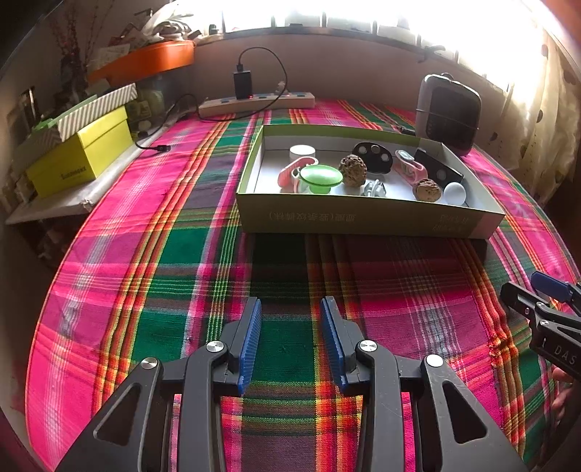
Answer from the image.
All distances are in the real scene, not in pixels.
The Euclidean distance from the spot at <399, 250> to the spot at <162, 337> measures 177 mm.
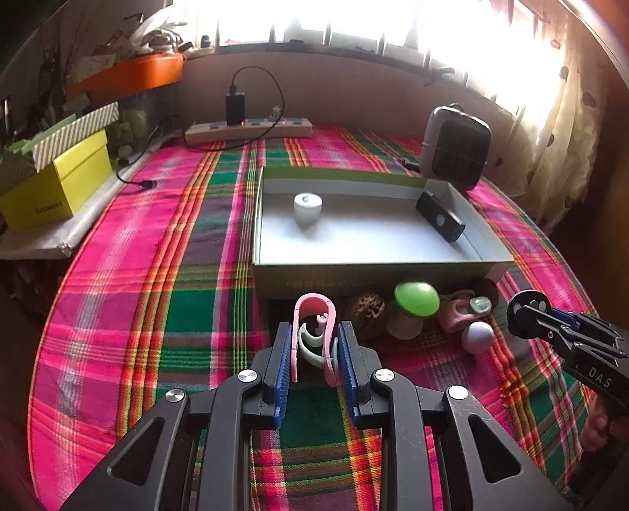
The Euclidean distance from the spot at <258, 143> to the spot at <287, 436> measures 440 mm.
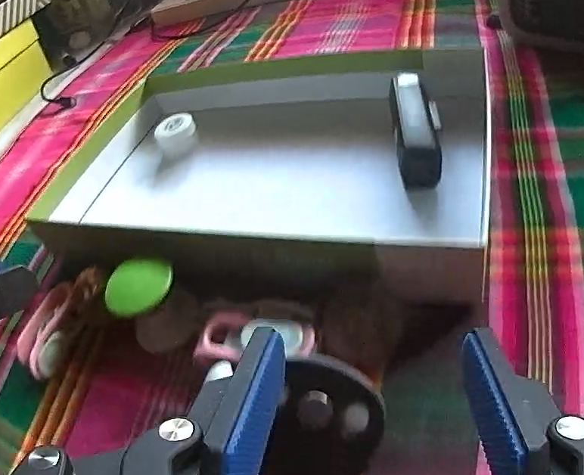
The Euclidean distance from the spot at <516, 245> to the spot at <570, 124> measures 97 mm.
